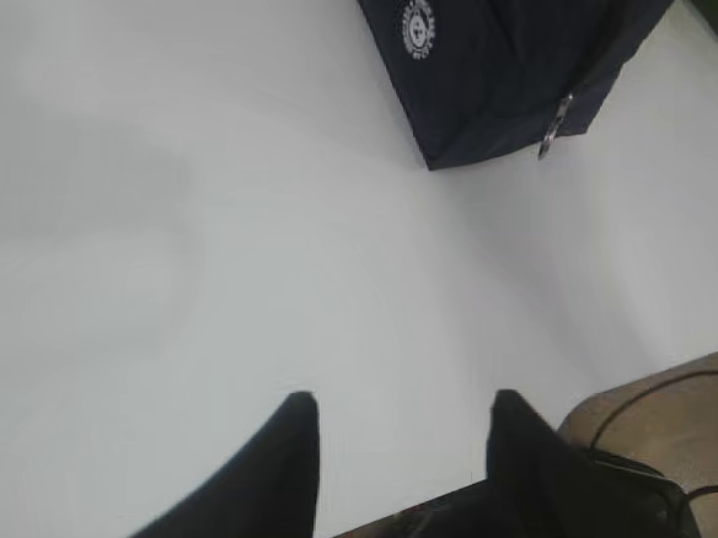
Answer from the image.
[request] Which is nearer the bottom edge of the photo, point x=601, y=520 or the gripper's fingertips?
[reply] point x=601, y=520
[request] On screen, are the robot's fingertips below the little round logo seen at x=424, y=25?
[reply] yes
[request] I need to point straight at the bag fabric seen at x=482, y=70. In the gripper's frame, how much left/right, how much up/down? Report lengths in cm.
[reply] right 4 cm; up 6 cm
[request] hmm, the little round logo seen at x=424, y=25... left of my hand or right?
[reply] right
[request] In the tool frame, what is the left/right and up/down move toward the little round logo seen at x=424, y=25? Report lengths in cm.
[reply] right 1 cm; up 8 cm
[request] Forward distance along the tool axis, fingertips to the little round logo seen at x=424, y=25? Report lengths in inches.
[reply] 11 in
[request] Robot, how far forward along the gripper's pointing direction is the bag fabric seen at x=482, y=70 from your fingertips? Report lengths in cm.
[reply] 24 cm
